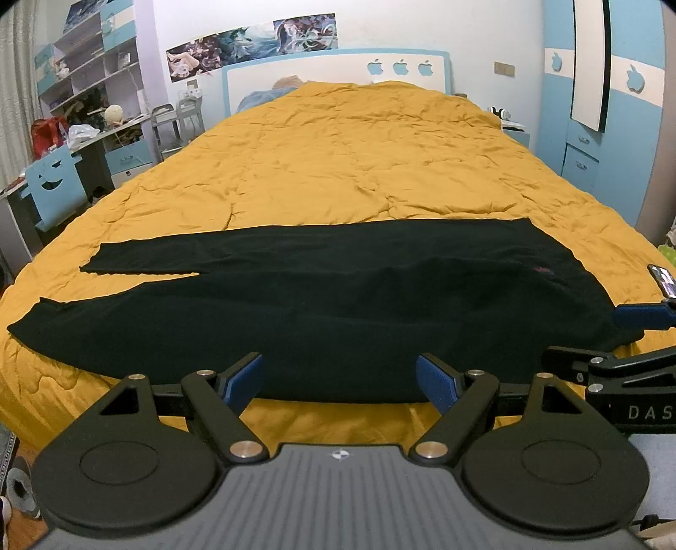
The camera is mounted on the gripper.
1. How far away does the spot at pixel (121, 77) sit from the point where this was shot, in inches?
About 65.6 inches
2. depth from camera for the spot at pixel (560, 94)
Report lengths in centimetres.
About 150.8 centimetres
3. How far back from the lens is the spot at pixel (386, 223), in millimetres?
About 579 millimetres
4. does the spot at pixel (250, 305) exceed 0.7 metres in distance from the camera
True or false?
False
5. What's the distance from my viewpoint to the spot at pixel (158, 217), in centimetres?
About 70.0 centimetres
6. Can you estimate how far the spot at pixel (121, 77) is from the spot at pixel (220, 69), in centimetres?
About 86.9 centimetres
